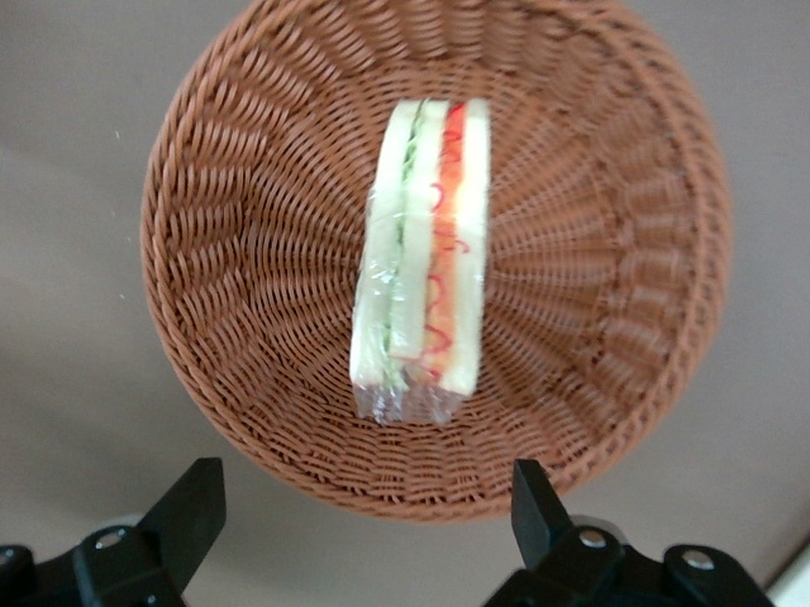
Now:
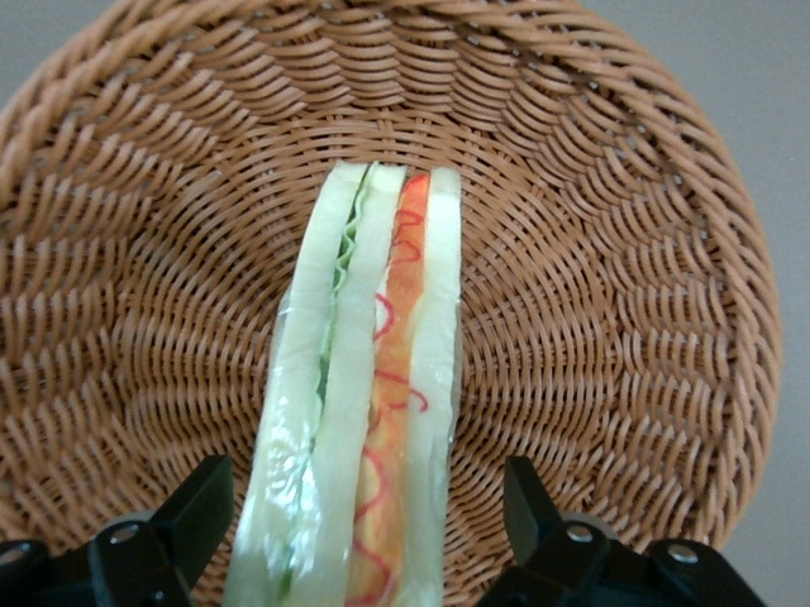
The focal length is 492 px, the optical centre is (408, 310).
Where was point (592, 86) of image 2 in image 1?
[582, 29]
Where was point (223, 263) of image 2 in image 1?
[319, 182]
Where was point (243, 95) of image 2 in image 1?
[332, 56]
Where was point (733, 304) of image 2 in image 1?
[693, 185]
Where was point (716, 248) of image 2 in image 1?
[679, 144]
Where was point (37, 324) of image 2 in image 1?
[198, 229]
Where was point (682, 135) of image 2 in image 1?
[648, 60]
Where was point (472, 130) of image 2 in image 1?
[498, 71]
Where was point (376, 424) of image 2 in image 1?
[435, 260]
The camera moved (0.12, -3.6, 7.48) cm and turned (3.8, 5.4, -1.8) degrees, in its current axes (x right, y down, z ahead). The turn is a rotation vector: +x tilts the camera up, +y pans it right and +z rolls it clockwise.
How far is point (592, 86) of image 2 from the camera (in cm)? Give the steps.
Match in image 1: (582, 29)
Lens distortion: small
Without the rotation = (582, 29) rotated by (-3.8, -5.4, 1.8) degrees = (534, 82)
Disparity in x = 534 − 592 = -58 px
Pixels from centre = 534 − 408 = 126 px
Depth = (focal length × move right − pixels from centre × move ahead) ÷ disparity = (492 × 0.12 − 126 × 7.48) ÷ (-58) = (59.04 − 942.48) ÷ (-58) = -883.44 ÷ (-58) = 15.2 cm
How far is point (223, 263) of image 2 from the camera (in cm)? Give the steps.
Match in image 1: (319, 182)
Lens distortion: small
Without the rotation = (319, 182) rotated by (-3.8, -5.4, 1.8) degrees = (276, 211)
Disparity in x = 276 − 223 = 53 px
Pixels from centre = 276 − 408 = -132 px
Depth = (focal length × move right − pixels from centre × move ahead) ÷ disparity = (492 × 0.12 − (-132) × 7.48) ÷ 53 = (59.04 − (-987.36)) ÷ 53 = 1046.4 ÷ 53 = 19.7 cm
